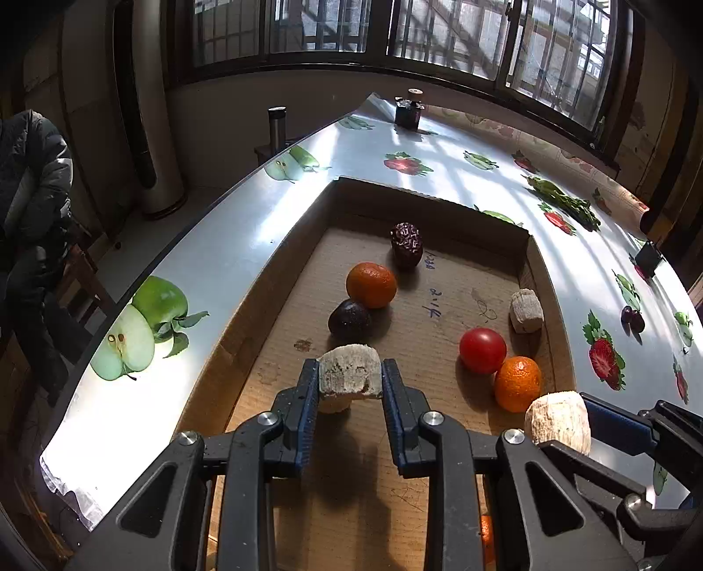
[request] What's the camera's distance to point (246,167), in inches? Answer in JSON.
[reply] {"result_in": 57.8}
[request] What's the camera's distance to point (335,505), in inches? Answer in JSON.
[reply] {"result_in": 4.3}
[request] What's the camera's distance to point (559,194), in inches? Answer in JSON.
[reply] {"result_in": 14.3}
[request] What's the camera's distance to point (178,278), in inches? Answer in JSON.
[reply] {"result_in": 7.0}
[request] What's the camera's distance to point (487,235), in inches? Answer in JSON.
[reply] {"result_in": 9.3}
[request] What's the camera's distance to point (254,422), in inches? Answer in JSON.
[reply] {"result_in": 3.0}
